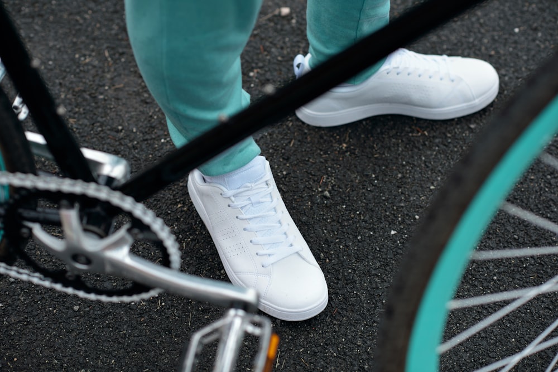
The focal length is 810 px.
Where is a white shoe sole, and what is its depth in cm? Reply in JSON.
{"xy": [394, 110], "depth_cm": 114.0}
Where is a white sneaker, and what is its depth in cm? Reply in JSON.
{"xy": [405, 89], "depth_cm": 111.3}
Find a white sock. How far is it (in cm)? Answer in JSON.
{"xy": [240, 174], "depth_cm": 96.6}
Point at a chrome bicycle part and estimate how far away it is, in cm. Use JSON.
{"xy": [94, 158], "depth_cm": 79.8}
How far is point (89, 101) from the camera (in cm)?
116.9
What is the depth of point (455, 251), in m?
0.661
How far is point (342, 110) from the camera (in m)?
1.117
